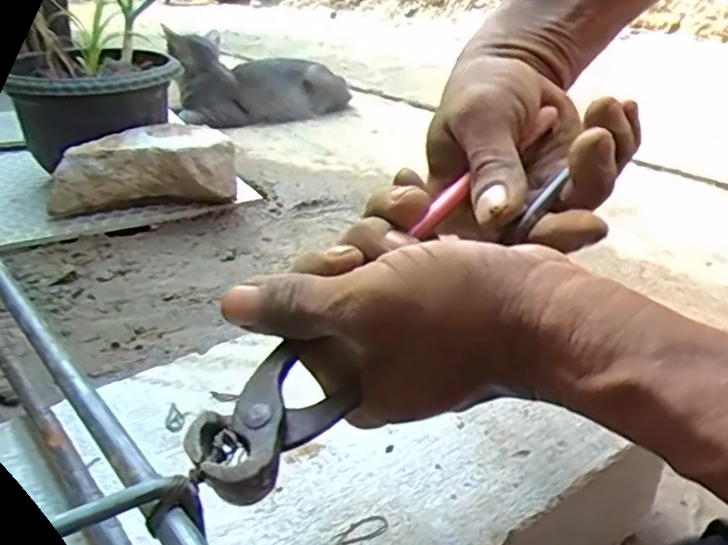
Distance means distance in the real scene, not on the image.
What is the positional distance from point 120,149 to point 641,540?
655mm

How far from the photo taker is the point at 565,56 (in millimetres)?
313

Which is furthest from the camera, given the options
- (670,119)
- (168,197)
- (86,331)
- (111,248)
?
(670,119)

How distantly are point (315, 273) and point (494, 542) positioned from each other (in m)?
0.128

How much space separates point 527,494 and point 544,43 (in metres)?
0.199

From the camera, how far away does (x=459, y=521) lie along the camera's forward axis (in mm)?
262

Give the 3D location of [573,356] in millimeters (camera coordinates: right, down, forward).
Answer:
(57, 23, 181)

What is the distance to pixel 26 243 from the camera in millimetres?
742

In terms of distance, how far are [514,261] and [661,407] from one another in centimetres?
5.6

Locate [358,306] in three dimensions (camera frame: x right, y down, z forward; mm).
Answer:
(-2, 10, 189)

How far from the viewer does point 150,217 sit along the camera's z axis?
0.803 metres

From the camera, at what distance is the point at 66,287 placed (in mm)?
647

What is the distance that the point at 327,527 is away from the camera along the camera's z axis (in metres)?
0.259

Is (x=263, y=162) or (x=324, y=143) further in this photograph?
(x=324, y=143)

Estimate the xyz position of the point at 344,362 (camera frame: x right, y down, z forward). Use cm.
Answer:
(-0.7, 3.0, 22.2)

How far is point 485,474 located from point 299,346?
11.6 cm

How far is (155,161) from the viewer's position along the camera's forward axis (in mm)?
774

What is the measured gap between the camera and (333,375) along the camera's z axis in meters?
0.224

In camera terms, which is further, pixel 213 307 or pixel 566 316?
pixel 213 307

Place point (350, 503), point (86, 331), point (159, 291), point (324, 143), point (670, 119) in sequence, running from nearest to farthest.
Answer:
point (350, 503) < point (86, 331) < point (159, 291) < point (324, 143) < point (670, 119)

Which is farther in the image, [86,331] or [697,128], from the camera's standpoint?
[697,128]

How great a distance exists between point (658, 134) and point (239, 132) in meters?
1.426

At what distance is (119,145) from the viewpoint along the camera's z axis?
2.502 feet
